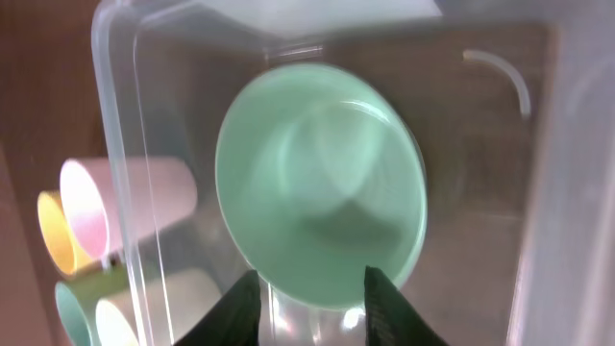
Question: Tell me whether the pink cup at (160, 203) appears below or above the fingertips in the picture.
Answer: above

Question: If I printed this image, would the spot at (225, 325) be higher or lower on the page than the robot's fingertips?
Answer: lower

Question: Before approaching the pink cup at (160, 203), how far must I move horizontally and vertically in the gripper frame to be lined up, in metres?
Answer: left by 0.12 m, then down by 0.06 m

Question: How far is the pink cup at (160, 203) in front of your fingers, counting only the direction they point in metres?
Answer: 0.15 m

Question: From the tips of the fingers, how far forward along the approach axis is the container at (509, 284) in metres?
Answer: 0.04 m

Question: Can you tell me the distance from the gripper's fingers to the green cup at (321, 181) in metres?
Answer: 0.10 m

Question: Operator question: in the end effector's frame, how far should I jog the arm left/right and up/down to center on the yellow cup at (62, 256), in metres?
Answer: left by 0.24 m, then down by 0.13 m

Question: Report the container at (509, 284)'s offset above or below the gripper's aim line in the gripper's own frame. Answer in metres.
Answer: down by 0.04 m

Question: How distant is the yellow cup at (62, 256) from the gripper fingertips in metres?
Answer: 0.32 m

